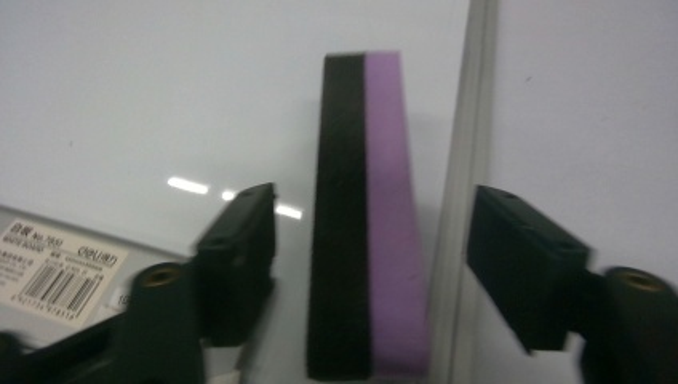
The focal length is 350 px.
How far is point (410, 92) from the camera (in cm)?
18.8
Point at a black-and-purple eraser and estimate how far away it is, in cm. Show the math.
Location: (368, 216)
Edge pixels: (315, 216), (416, 216)
Size in pixels = 416 - 315 = 101 px
Real size: about 2.8 cm
Distance from the camera = focal length * real size / size in pixels = 350 * 2.8 / 101 = 9.7 cm
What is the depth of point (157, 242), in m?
0.150
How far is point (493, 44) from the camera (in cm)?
20.5
